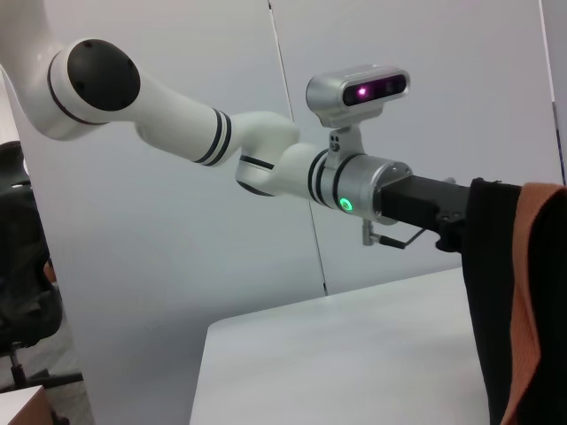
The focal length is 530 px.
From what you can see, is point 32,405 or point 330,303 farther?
point 32,405

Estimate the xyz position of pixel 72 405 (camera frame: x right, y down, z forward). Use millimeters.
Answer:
(-878, 776, 2186)

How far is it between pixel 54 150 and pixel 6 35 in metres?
0.370

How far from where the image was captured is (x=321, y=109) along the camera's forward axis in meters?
0.478

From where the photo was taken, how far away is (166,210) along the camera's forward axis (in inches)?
32.22

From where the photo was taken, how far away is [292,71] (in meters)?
0.790

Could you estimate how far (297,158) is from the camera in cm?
56.4

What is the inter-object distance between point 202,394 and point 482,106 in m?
0.574

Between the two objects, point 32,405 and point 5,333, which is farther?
point 5,333

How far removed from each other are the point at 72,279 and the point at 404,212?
1.866ft

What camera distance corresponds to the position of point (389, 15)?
2.583ft

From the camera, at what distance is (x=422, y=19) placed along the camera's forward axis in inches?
31.16

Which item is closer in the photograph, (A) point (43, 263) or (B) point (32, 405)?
(B) point (32, 405)

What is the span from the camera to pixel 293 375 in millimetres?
611

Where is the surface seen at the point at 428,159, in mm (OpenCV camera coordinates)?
(213, -83, 825)

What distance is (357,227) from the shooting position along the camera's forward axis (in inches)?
32.87

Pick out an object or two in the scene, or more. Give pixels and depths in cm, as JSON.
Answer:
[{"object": "dark chair", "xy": [22, 266], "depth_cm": 252.4}]

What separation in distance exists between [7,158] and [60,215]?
6.272 ft
